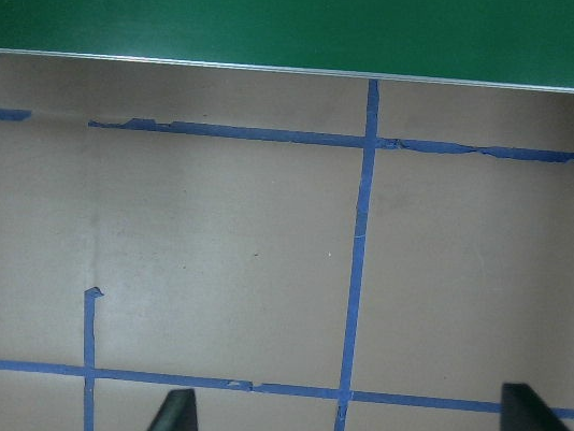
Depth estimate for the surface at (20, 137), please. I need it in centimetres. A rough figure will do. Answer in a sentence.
It's roughly 46 cm from the lens.
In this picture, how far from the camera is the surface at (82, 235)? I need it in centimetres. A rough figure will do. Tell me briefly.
47 cm or so.
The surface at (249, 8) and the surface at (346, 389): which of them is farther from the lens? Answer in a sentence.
The surface at (346, 389) is the more distant one.
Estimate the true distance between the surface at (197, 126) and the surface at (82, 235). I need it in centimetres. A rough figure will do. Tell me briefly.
15 cm or so.
